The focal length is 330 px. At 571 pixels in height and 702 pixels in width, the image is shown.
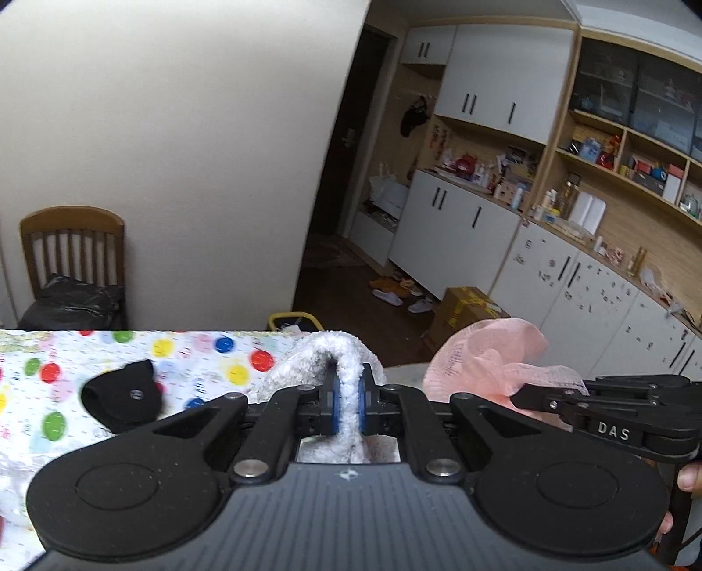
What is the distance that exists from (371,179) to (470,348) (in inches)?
115.66

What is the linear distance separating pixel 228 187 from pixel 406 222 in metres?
1.713

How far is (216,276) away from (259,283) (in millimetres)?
189

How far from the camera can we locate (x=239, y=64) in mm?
846

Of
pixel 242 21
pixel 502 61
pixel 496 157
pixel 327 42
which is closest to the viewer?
pixel 242 21

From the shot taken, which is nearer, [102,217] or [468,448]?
[468,448]

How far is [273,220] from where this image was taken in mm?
1241

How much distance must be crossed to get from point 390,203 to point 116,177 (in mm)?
2318

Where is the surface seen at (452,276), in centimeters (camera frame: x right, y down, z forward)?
(71.1, -11.6, 217.7)

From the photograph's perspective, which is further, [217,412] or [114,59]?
[114,59]

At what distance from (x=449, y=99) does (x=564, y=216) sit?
1.157m

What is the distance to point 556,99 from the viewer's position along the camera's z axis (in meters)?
1.361

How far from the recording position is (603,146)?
1.323 metres

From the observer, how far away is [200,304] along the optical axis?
4.134 ft

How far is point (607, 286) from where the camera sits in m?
1.283

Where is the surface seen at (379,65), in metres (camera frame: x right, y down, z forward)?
(0.291, -2.103, 2.500)

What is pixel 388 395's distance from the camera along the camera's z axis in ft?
0.355

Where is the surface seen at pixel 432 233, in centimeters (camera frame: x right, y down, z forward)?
(61.1, -42.9, 229.9)

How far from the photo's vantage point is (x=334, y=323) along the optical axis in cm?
204.3

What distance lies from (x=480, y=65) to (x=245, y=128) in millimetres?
1777

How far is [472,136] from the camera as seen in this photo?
2252 millimetres

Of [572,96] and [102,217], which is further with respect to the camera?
[572,96]

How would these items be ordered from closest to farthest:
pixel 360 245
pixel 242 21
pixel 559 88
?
pixel 242 21, pixel 559 88, pixel 360 245
